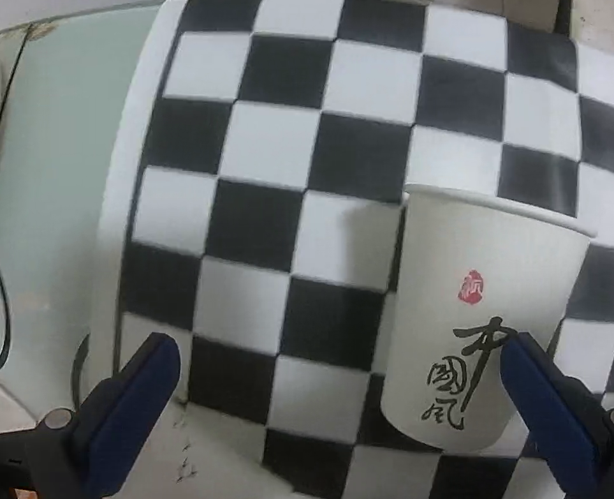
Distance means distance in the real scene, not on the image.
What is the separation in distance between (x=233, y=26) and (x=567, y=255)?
19.4 cm

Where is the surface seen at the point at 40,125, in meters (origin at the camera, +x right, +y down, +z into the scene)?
(-0.182, -0.079, 0.210)

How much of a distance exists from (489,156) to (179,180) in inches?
6.05

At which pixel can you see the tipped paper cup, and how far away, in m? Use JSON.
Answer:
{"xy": [202, 497], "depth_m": 0.134}

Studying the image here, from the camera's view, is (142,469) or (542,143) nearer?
(142,469)

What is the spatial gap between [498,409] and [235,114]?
0.574ft

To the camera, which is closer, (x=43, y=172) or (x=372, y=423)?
(x=372, y=423)

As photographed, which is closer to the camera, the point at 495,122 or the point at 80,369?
the point at 495,122

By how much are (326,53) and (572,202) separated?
14.5 centimetres

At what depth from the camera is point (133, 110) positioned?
0.194 meters

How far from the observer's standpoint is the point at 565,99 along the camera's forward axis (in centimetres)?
16.1

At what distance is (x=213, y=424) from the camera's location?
0.188 meters

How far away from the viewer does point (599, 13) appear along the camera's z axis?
415mm

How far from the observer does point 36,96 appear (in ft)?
0.694

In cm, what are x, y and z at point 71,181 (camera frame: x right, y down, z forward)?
(-14.4, -3.8, 20.5)

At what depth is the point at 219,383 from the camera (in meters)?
0.187

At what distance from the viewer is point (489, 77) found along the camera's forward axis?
0.549ft

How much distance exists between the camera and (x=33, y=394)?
0.212 m
